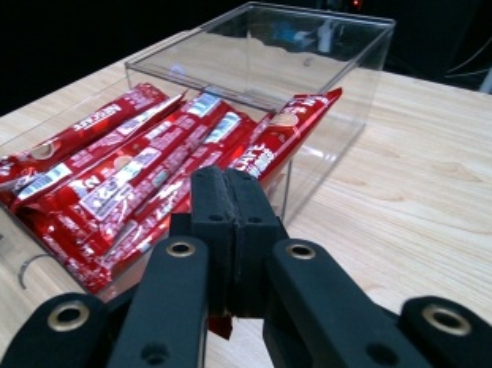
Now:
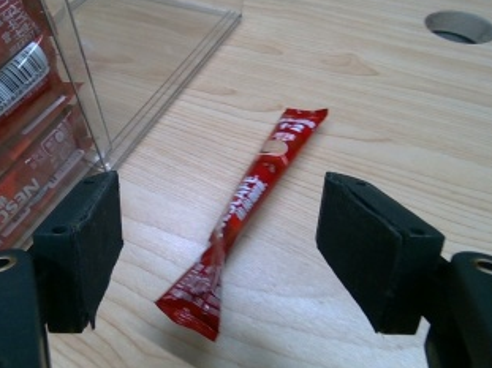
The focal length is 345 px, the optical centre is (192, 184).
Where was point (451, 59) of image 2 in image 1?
out of view
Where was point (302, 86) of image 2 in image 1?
[418, 184]
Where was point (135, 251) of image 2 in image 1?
hidden
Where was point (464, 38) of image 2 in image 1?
out of view
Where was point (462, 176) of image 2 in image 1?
out of view
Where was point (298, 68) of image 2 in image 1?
[413, 170]
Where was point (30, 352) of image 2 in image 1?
on the gripper
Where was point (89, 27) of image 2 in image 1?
hidden
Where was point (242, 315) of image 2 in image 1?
hidden
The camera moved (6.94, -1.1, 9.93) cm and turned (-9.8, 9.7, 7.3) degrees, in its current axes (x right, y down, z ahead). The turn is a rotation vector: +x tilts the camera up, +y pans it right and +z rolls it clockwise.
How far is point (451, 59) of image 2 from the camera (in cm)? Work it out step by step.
Same point in image 1: out of view, so can't triangulate
Estimated depth ≈ 24.0 cm
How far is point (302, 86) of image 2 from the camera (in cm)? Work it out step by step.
Same point in image 1: (418, 184)
Lens distortion: small
Corrected for the turn = (418, 184) rotated by (9.8, -9.7, -7.3) degrees = (341, 104)
Disparity in x = 341 - 302 = 39 px
Pixels from centre = 341 - 192 = 149 px
Depth = (focal length × move right - pixels from centre × move ahead) / disparity = (345 × 6.94 - 149 × 9.93) / 39 = (2394.3 - 1479.57) / 39 = 914.73 / 39 = 23.5 cm
